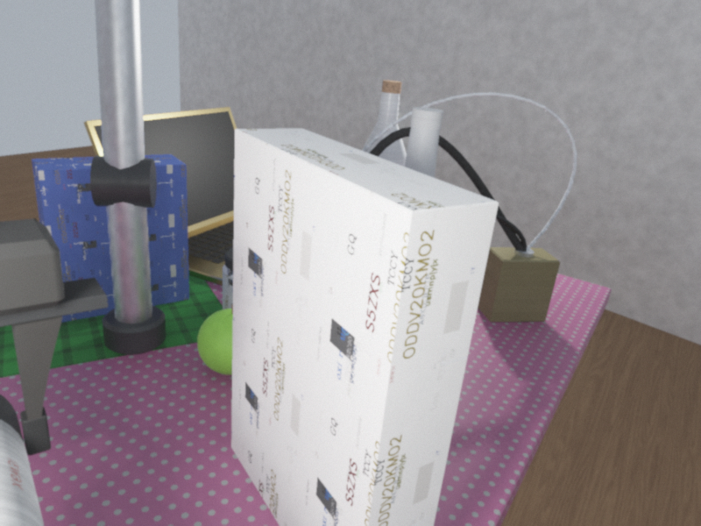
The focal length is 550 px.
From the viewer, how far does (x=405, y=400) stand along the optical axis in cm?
28.8

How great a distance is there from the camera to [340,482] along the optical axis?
13.14 inches

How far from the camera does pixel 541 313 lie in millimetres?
795

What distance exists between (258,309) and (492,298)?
0.46m

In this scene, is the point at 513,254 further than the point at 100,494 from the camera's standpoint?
Yes

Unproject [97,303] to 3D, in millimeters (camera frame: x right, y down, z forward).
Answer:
(-100, 16, 217)

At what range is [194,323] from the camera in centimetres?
70.5

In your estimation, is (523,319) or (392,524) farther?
(523,319)

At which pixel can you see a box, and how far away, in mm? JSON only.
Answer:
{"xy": [349, 327], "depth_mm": 300}

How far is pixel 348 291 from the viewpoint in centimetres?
29.5

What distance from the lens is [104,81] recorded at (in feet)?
1.76

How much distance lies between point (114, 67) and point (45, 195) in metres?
0.18

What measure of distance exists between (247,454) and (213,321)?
16.7 cm

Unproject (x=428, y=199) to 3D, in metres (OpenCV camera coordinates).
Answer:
(0.038, -0.031, 0.263)

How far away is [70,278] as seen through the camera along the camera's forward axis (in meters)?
0.66

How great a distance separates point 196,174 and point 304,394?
748mm

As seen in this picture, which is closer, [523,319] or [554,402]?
[554,402]

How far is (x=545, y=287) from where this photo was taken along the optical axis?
0.78m
